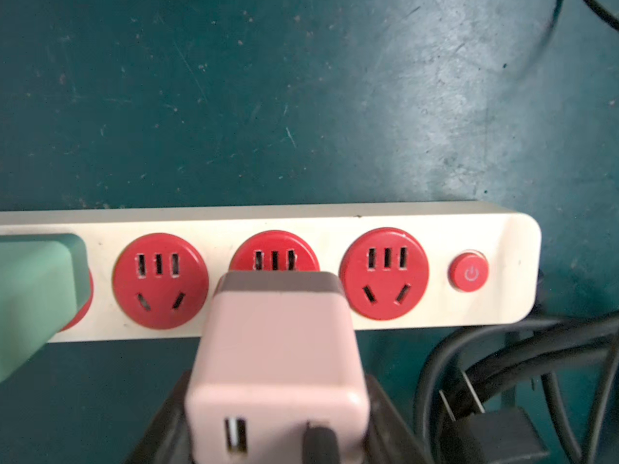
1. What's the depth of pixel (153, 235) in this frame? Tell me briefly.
Maybe 12.1cm.
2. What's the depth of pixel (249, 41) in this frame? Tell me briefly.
Maybe 13.7cm.
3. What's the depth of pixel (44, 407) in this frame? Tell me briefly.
Maybe 15.7cm.
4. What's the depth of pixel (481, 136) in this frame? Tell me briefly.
Maybe 16.3cm.
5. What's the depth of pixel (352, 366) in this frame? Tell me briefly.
Maybe 7.9cm.
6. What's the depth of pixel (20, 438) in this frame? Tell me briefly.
Maybe 15.9cm.
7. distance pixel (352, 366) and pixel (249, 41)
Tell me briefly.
Somewhere around 12.8cm.
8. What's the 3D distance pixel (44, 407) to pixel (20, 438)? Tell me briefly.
Looks like 2.1cm.
